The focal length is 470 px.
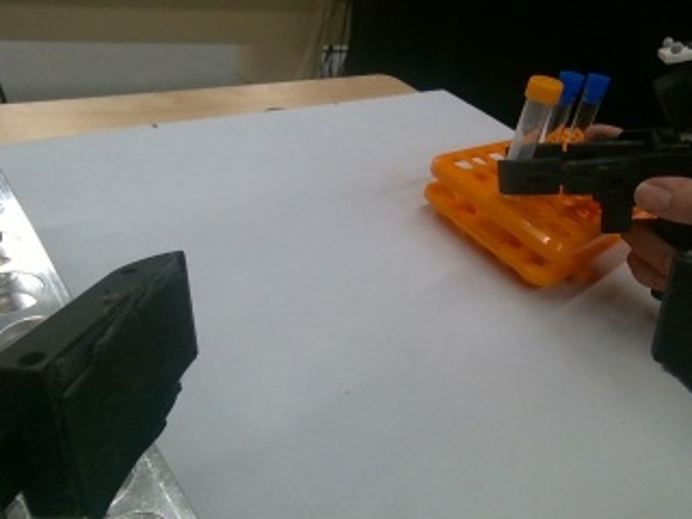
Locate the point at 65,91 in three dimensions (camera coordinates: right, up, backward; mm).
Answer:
(-1083, 650, -1874)

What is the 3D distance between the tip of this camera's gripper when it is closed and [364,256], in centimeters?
21.1

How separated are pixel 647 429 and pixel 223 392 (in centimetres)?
23.4

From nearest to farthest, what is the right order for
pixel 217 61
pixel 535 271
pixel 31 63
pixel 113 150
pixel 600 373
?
pixel 600 373, pixel 535 271, pixel 113 150, pixel 31 63, pixel 217 61

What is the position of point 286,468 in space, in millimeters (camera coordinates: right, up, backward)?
(-25, -89, -202)

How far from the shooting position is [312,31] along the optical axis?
178.2 cm

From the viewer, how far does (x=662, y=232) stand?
0.945 ft

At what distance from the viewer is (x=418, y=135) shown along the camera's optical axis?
498mm

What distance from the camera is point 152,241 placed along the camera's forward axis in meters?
0.29

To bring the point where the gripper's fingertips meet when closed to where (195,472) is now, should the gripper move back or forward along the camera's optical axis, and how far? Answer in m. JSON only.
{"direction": "forward", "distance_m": 0.081}

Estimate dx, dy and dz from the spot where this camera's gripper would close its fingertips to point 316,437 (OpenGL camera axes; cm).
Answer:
(-2.9, -7.4, -10.3)

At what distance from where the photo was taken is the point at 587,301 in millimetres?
338

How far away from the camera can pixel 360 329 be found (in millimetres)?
271

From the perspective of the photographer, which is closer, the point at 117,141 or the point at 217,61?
the point at 117,141

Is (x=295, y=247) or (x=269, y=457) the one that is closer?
(x=269, y=457)

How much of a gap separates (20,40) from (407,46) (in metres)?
1.06

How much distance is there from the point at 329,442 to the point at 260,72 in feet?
6.70

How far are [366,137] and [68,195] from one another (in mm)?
267

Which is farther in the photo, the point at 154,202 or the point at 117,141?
the point at 117,141

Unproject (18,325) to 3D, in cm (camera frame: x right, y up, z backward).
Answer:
(-9.9, -2.0, -14.7)

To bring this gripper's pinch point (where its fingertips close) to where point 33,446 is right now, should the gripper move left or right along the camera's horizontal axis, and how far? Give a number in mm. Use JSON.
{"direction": "left", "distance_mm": 55}

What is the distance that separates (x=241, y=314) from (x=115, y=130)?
214mm

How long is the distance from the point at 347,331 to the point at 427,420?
0.07 m

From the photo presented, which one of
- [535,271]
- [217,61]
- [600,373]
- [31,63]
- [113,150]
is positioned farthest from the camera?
[217,61]

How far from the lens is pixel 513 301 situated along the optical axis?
0.32m

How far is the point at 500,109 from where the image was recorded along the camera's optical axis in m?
1.25

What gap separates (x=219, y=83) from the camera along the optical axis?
7.208 ft
